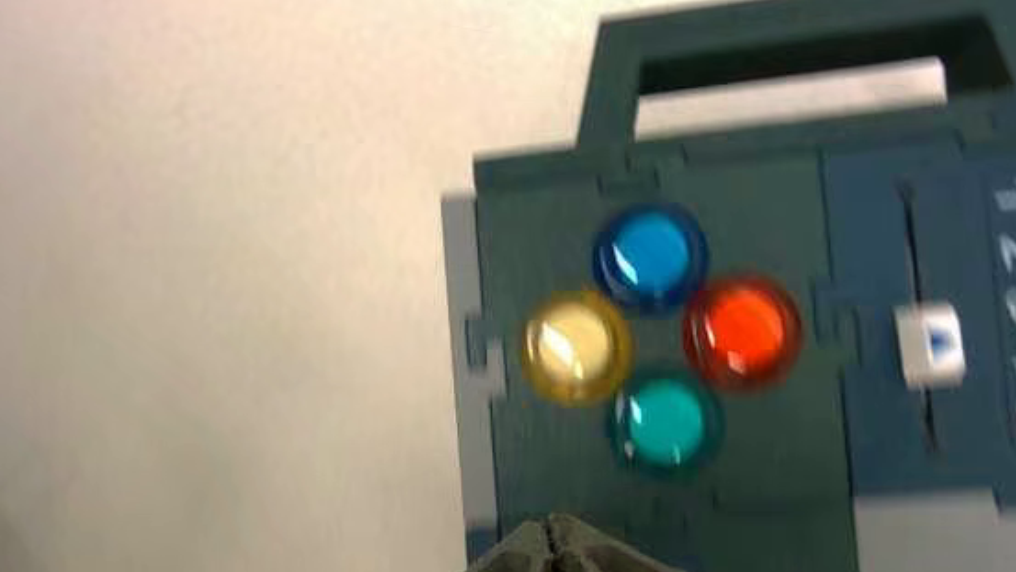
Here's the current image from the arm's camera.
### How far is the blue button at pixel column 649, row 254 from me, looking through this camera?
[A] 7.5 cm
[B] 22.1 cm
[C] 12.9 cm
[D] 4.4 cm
[B]

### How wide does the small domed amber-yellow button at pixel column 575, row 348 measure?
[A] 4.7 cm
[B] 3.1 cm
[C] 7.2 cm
[B]

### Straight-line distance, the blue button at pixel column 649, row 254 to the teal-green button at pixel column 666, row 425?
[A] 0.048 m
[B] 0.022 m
[A]

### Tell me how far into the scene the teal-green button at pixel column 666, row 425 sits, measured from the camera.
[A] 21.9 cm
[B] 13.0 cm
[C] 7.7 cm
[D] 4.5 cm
[A]

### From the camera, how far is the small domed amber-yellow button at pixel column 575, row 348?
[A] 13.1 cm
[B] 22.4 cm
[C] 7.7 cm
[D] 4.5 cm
[B]

